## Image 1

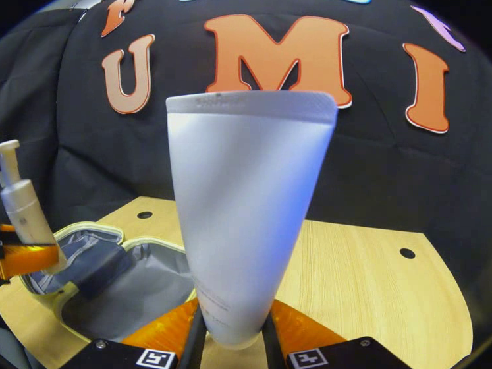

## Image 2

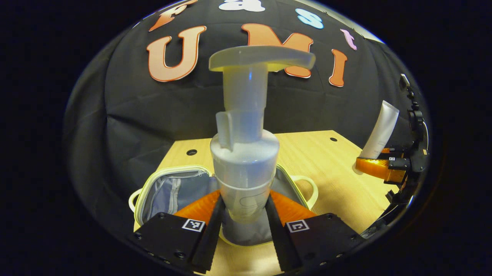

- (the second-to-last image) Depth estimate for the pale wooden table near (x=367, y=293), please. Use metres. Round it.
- 0.34 m
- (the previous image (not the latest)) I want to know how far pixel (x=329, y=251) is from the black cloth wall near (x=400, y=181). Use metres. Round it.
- 0.31 m
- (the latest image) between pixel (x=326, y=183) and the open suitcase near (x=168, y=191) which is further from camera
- pixel (x=326, y=183)
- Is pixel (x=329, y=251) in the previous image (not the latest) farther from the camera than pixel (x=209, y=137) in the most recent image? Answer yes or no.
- no
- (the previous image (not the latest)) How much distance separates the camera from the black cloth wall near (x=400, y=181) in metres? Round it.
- 0.49 m
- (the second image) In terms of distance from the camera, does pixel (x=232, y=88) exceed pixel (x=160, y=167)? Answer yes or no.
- no
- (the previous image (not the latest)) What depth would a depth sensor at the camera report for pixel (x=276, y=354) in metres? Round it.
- 0.06 m
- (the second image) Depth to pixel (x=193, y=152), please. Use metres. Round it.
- 0.60 m
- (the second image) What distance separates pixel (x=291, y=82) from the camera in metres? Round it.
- 0.53 m
